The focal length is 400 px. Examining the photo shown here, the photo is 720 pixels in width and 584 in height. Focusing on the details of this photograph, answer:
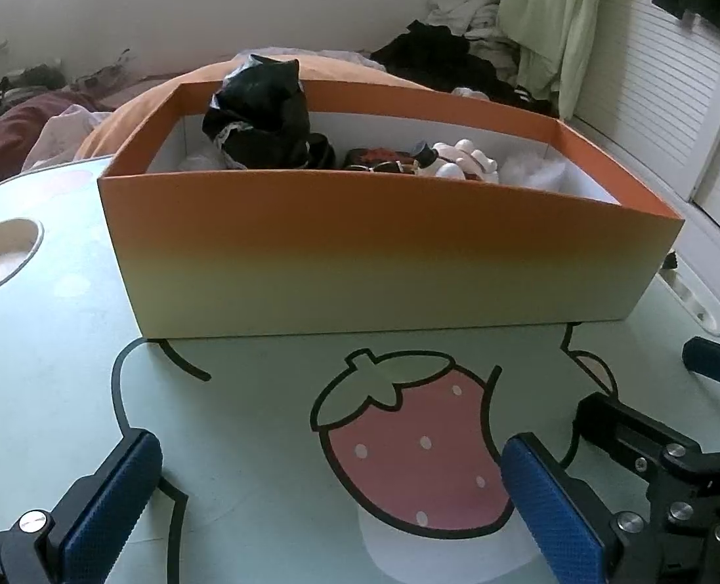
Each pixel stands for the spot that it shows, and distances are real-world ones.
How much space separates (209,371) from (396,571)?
0.09 m

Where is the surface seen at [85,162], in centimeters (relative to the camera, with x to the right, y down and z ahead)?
(-21.0, -10.6, 24.9)

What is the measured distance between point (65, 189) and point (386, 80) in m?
0.29

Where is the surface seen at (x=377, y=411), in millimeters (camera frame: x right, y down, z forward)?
(6, 40, 133)

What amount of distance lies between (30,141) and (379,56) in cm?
102.1

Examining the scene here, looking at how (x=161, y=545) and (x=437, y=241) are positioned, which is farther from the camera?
(x=437, y=241)

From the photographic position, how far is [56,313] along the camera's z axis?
0.14 metres

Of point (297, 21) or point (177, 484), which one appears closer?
point (177, 484)

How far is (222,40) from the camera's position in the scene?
1133mm

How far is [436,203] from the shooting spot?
0.12m

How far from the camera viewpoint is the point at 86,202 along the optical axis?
0.21m

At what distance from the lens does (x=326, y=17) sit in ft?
3.81

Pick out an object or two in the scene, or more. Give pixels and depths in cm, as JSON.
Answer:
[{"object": "orange-to-yellow cardboard box", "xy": [384, 255], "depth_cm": 13.3}, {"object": "printed strawberry", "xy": [411, 446], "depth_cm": 12.5}, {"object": "pale green table", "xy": [4, 393], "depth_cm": 10.7}]

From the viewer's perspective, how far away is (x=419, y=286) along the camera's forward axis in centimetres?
14.6

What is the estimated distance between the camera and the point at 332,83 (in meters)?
0.22

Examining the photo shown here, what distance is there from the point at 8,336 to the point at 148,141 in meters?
0.11

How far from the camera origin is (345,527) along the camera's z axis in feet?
0.33

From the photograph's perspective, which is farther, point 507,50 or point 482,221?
point 507,50
